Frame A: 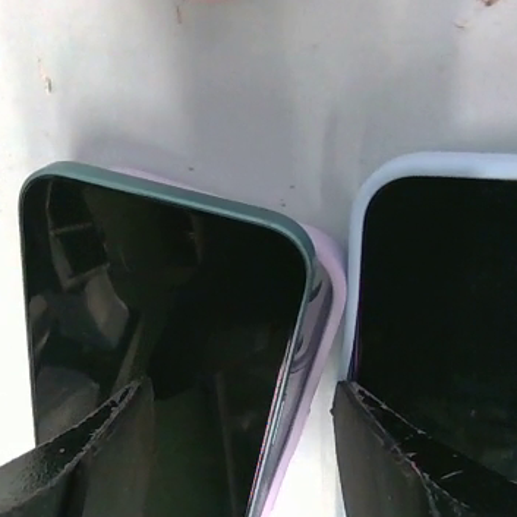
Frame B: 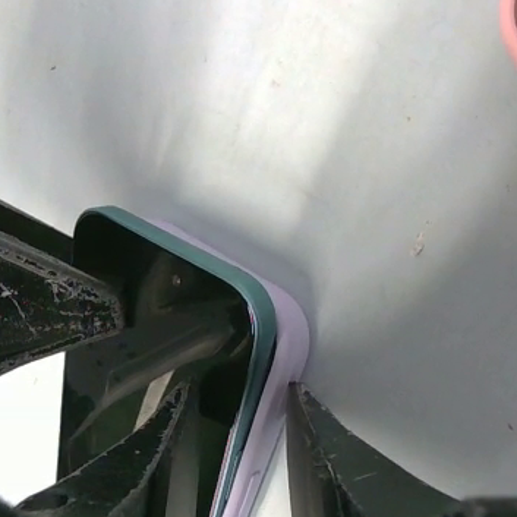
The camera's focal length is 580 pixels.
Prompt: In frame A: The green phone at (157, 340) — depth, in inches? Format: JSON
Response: {"answer_in": 5.7}

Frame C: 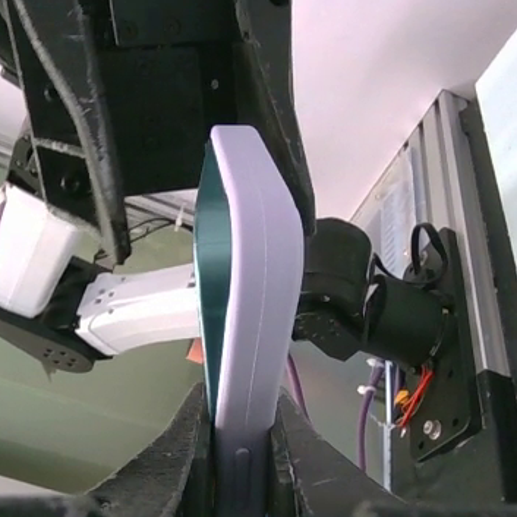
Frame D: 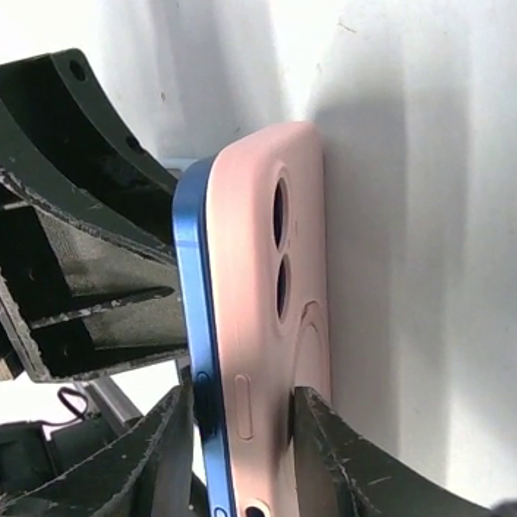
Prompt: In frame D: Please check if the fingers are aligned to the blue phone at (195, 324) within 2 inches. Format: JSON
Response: {"answer": true}

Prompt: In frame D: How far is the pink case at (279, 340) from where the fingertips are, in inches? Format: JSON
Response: {"answer_in": 0.8}

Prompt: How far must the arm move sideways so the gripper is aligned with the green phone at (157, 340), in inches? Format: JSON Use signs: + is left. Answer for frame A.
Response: {"left_in": 0.9}

